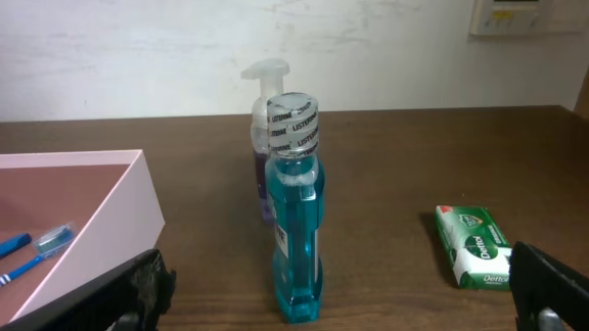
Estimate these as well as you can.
**Project the fingertip-to-teal mouthwash bottle at <293, 167> vector onto the approach axis: how long is it? No need to be exact.**
108 mm.

**Tell me if the teal mouthwash bottle at <293, 167> is further right than the fingers.**
No.

**What left-right shift would put the TCP in line with the green soap packet? No need to be exact.**
Right by 134 mm.

**Compared with the jaws, is the toothbrush at <51, 244> on the left or the right?**
Left.

**Give the along-axis distance from the fingertip plane to the green soap packet. No need to be exact.**
155 mm.

**In this picture, how far from the camera is the toothbrush at <51, 244>? No need to be exact.**
314 mm.

